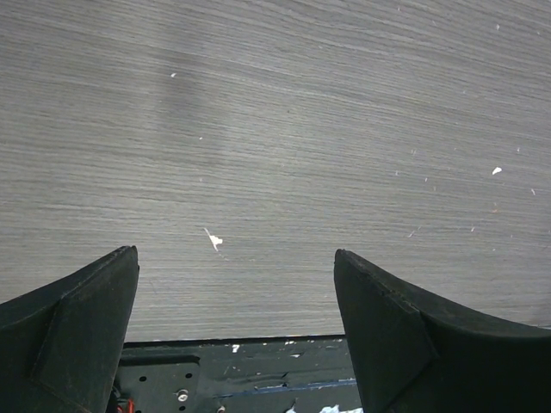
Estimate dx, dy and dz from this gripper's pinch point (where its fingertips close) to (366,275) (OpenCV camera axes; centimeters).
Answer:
(4.3, 0.2, -3.5)

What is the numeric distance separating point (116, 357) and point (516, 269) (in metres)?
0.471

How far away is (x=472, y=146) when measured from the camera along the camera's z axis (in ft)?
1.160

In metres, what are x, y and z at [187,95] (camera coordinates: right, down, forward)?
(-0.059, -0.074, 0.243)

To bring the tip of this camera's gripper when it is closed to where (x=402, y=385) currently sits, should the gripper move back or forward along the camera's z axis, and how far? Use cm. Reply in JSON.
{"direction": "back", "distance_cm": 5.9}

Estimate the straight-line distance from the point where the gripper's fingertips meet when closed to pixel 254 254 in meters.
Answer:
0.166

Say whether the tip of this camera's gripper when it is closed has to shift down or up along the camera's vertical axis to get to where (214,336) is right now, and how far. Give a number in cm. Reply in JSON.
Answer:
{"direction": "down", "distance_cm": 9.9}

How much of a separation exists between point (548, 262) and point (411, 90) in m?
0.316

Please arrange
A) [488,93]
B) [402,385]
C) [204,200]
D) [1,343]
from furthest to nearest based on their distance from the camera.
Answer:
1. [488,93]
2. [204,200]
3. [402,385]
4. [1,343]

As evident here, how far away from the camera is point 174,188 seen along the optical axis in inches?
10.41

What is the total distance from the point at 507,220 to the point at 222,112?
33.0 centimetres

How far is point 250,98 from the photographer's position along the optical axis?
0.853ft

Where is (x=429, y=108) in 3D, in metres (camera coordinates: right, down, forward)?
(0.126, -0.081, 0.319)

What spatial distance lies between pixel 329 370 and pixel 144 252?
0.815 ft

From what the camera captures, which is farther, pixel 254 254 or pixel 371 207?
pixel 371 207

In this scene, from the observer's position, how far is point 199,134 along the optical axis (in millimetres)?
256

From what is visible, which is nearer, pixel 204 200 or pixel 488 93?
pixel 204 200

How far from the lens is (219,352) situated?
13.37 inches

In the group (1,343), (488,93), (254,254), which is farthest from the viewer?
(488,93)

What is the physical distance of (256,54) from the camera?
250 mm

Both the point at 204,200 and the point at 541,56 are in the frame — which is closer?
the point at 204,200

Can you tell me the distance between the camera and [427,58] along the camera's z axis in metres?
0.300

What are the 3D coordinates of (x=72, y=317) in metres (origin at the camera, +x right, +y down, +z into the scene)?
(-0.050, 0.027, 0.086)

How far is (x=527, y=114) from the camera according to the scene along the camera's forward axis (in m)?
0.362

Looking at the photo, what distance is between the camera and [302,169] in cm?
29.8

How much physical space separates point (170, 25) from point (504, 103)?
0.295 meters

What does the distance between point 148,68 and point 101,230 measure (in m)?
0.117
